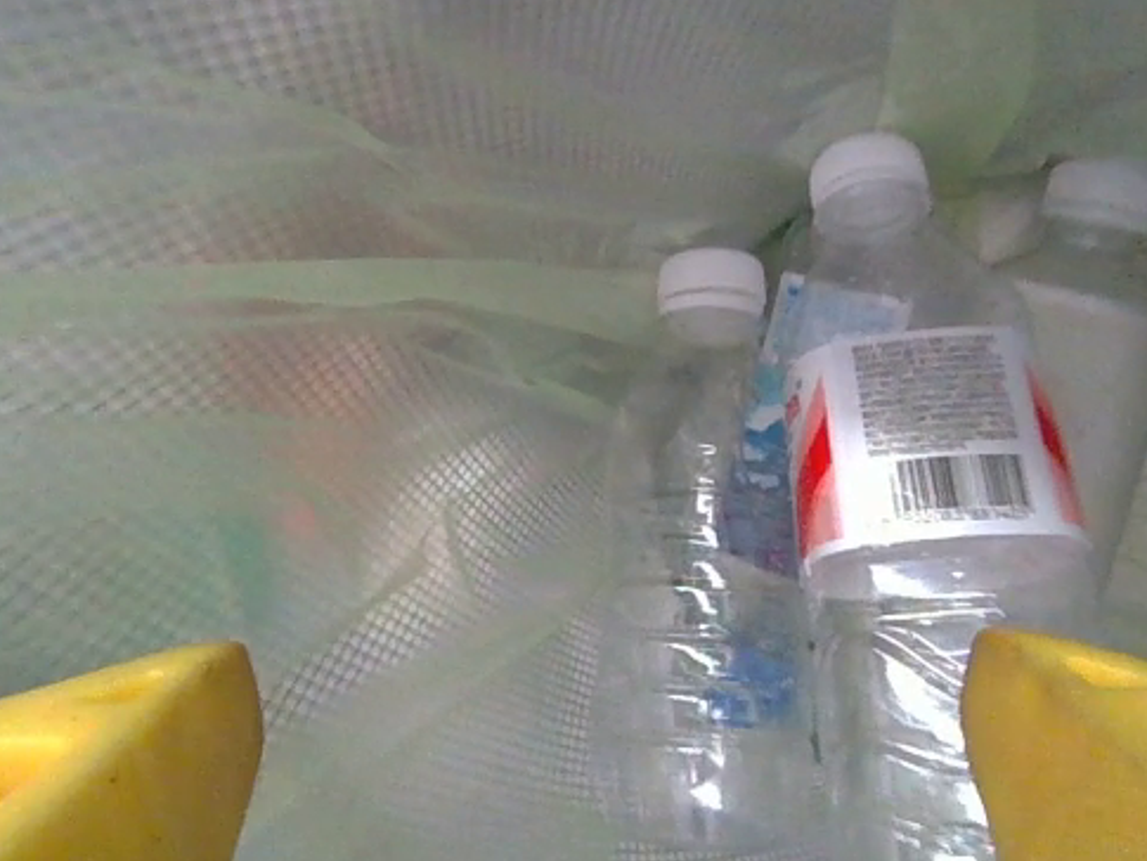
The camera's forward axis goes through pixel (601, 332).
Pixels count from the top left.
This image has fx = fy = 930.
Estimate the camera-relative 3D coordinates of the white bottle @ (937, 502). Units: cm. Axes: x right, y down, z forward.
7.0, 3.5, 19.1
Relative to the camera, where is the red-and-white label? Axes are x right, y down, z forward; units are cm.
7.0, 2.2, 19.8
